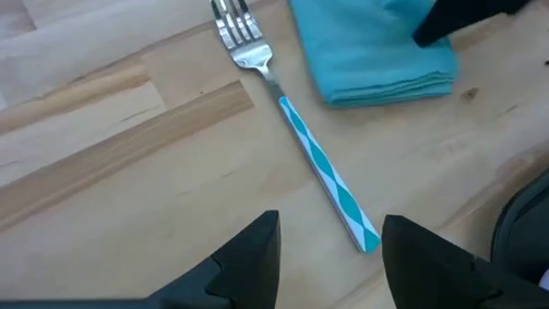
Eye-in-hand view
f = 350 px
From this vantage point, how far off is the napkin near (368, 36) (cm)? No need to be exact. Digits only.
27

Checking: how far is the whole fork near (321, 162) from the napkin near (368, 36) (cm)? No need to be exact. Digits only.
11

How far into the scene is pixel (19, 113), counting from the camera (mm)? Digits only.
228

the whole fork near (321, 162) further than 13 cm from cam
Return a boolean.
True

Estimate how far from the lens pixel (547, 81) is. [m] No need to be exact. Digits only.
0.30

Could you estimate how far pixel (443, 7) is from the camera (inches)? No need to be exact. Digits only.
9

